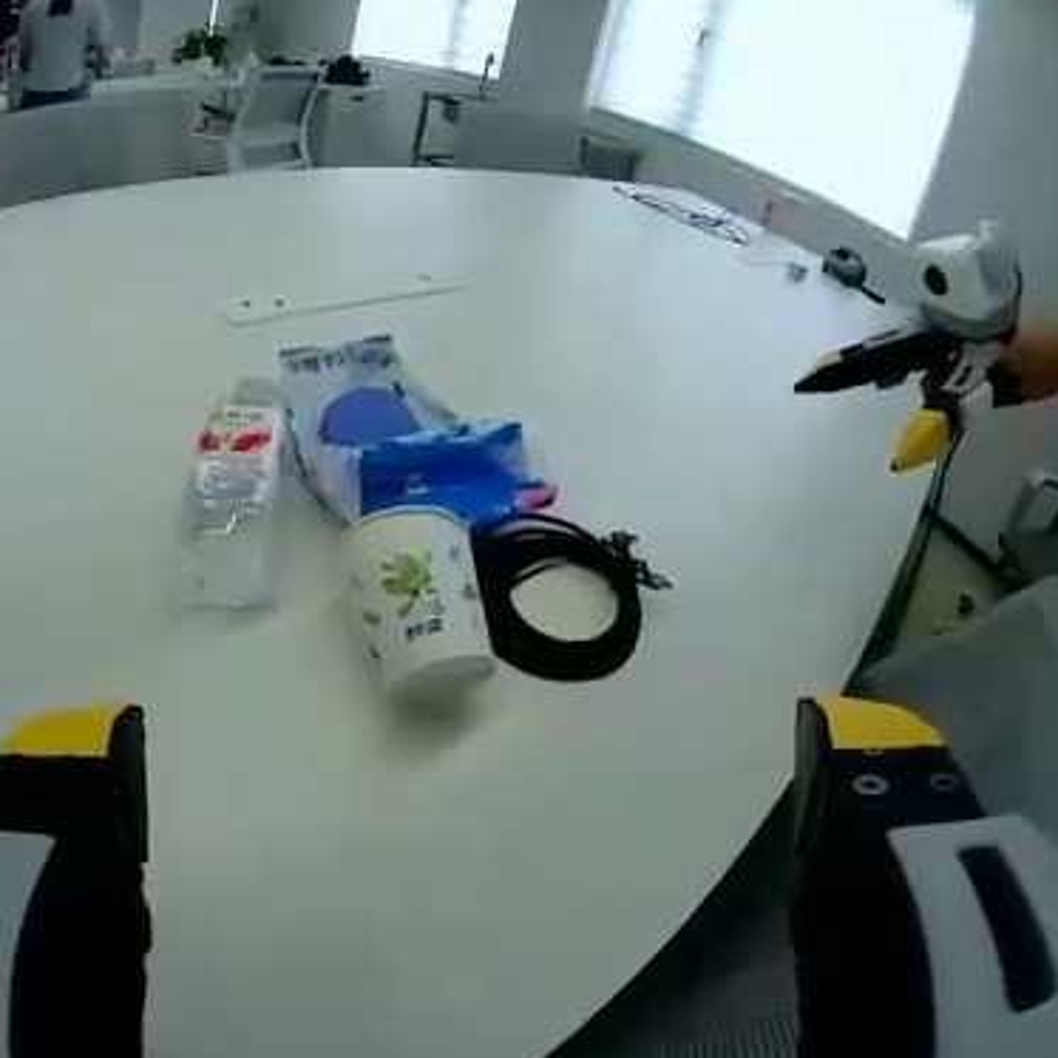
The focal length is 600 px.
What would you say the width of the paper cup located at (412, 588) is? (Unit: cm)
6 centimetres.

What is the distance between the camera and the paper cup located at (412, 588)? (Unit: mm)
266 millimetres.

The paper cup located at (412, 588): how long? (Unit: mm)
96 millimetres.

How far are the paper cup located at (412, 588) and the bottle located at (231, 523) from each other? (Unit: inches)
4 inches.

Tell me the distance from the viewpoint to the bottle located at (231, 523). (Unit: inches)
11 inches.

